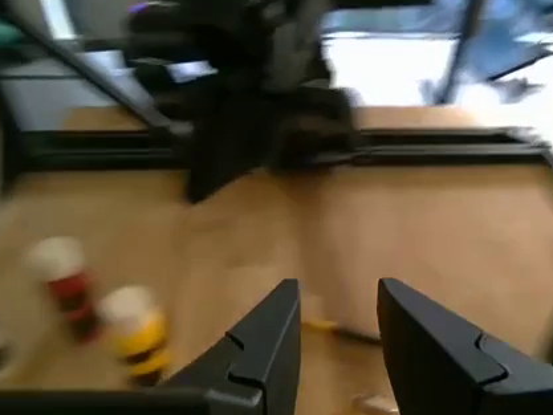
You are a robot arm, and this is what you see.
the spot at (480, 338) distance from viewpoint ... 0.068 metres
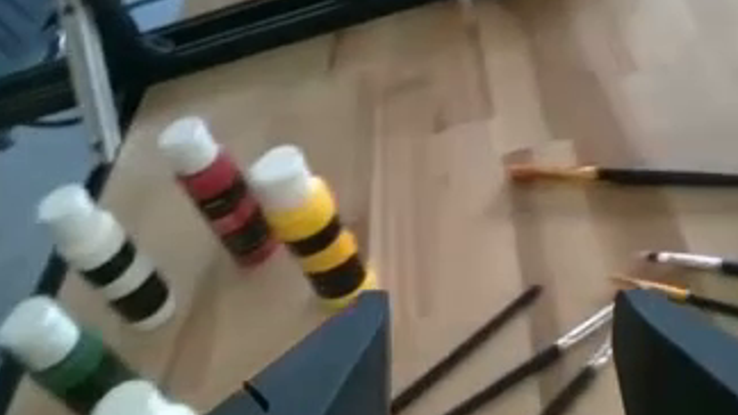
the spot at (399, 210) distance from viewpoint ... 0.463 metres
